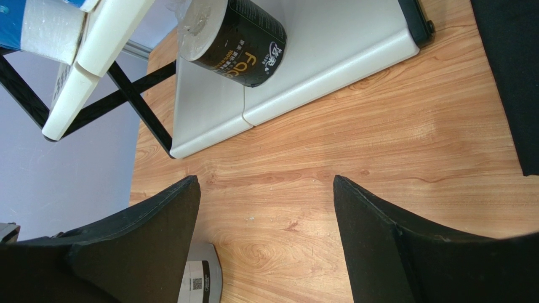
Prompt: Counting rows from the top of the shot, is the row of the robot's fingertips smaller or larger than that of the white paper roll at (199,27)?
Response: larger

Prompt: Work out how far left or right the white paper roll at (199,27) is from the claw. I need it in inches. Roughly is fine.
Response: left: 3 inches

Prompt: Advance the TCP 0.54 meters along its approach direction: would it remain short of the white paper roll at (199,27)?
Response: no

